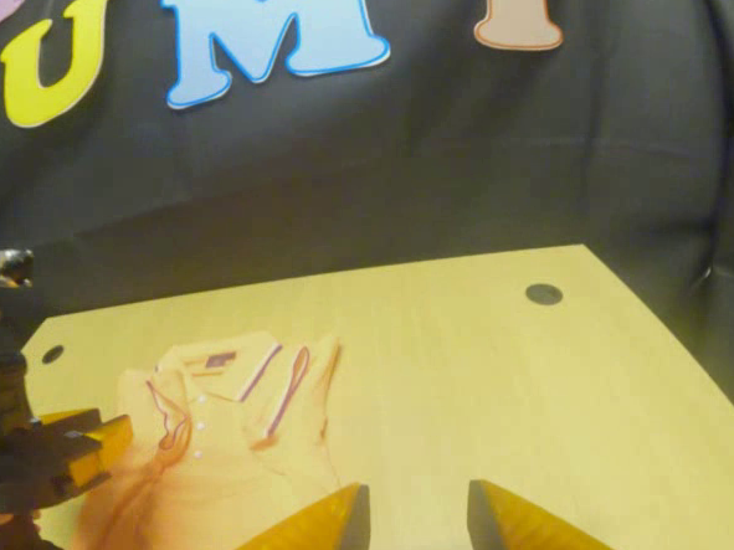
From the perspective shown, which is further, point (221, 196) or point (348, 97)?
point (221, 196)

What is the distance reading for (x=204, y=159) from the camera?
1.898 ft

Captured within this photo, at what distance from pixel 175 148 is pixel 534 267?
0.627 meters

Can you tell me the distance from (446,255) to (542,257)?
167 millimetres

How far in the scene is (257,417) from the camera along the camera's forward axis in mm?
375

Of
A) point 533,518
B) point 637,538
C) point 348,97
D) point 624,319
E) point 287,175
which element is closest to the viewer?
point 533,518

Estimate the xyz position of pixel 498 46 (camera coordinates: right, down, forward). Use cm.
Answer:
(17.7, -39.0, 47.5)

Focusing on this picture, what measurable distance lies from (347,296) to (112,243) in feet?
1.528

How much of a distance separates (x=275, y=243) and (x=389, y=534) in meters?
0.518

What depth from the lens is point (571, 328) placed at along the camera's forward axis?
17.89 inches

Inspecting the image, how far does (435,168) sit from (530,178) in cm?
15.6

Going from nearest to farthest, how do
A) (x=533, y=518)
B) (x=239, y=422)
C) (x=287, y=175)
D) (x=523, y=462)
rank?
(x=533, y=518) → (x=523, y=462) → (x=239, y=422) → (x=287, y=175)

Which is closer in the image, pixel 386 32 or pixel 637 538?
pixel 637 538

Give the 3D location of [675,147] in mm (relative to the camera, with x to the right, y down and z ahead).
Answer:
(504, -268, 493)

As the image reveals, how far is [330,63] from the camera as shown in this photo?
508mm

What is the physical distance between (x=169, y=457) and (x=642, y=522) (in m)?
0.452

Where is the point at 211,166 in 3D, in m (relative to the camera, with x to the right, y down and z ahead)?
(-0.249, -0.199, 0.584)

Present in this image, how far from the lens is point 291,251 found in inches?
25.81

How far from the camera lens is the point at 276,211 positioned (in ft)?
2.039

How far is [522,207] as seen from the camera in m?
0.613

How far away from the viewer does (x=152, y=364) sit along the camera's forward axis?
0.509m

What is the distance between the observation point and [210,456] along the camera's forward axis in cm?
34.4

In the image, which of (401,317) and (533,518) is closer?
(533,518)
